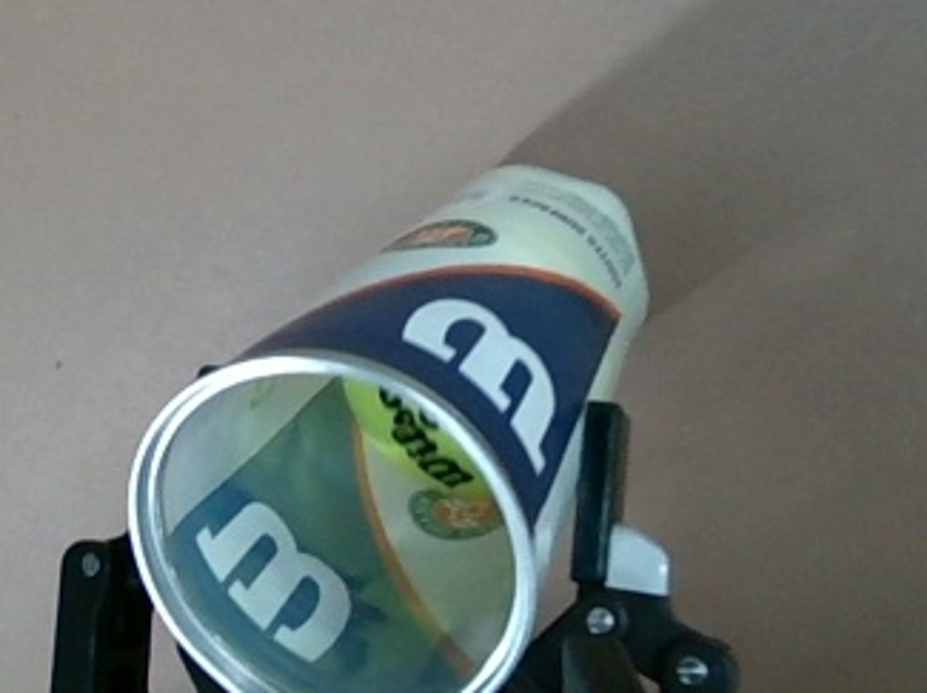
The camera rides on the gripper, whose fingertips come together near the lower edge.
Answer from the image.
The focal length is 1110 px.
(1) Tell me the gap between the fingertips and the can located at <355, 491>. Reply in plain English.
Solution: The can located at <355, 491> is located 7.6 centimetres from the end effector's fingertips.
